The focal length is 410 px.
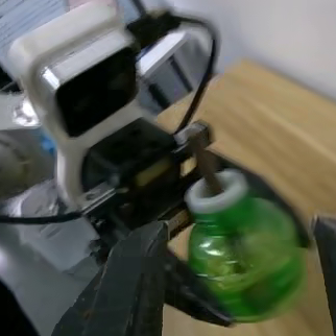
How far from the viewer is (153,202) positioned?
0.199 metres

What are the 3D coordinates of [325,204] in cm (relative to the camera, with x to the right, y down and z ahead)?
(15.5, 3.7, 38.6)

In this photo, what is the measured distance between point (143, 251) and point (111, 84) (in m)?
0.110

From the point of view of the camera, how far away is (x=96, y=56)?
0.165 meters

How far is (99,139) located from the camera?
0.207 m

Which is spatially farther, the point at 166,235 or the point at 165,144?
the point at 165,144

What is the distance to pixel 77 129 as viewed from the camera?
18.1 centimetres

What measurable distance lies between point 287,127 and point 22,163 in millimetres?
353

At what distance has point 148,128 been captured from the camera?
0.205 m

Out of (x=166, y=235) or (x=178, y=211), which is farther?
(x=178, y=211)

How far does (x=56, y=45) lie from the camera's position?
16.4 centimetres

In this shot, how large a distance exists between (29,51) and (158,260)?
115 millimetres

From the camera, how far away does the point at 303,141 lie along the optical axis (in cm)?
48.0

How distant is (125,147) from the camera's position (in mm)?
199

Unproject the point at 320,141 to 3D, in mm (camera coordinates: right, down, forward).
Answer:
(179, -31, 462)

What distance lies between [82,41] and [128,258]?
0.116m

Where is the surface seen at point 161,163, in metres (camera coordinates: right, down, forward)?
(-0.003, -0.002, 0.191)

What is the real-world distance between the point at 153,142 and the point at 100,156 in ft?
0.086

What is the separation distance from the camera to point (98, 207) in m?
0.193

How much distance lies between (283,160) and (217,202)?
344 mm
